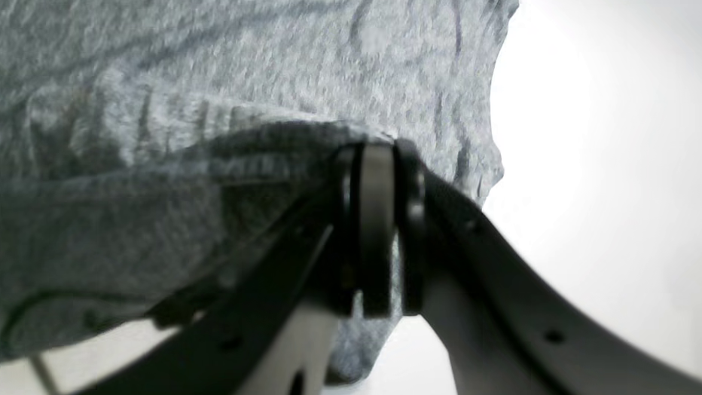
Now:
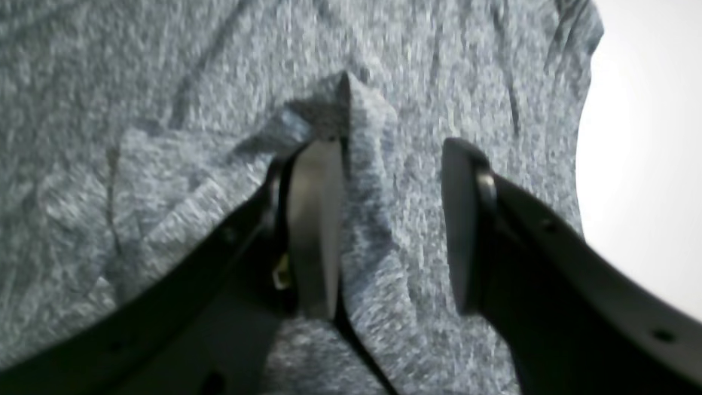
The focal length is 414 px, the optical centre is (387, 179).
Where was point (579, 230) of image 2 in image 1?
[488, 119]
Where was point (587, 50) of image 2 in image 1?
[507, 14]
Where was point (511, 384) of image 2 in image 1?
hidden
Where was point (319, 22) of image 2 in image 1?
out of view
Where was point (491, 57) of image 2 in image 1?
[448, 0]
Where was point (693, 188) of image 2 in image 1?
[558, 115]
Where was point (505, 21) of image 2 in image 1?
out of view
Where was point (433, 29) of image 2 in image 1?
out of view
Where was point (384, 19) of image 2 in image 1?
out of view
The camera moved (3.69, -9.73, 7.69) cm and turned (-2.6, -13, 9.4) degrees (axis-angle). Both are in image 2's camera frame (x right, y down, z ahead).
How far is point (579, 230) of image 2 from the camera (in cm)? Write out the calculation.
In image 1: (488, 119)
Lens distortion: small
With the camera's turn undone = (488, 119) rotated by (2.6, 13, -9.4) degrees = (582, 68)
Parallax in y = 68 - 230 = -162 px
Pixels from centre = 68 - 179 = -111 px
Depth = (focal length × move down - pixels from centre × move ahead) / parallax = (414 × (-9.73) - (-111) × 7.69) / (-162) = (-4028.22 - (-853.59)) / (-162) = -3174.63 / (-162) = 19.6 cm
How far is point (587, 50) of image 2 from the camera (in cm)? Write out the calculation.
In image 1: (507, 14)
Lens distortion: small
With the camera's turn undone = (507, 14) rotated by (2.6, 13, -9.4) degrees = (586, -52)
Parallax in y = -52 - 50 = -102 px
Pixels from centre = -52 - 179 = -231 px
Depth = (focal length × move down - pixels from centre × move ahead) / parallax = (414 × (-9.73) - (-231) × 7.69) / (-102) = (-4028.22 - (-1776.39)) / (-102) = -2251.83 / (-102) = 22.1 cm
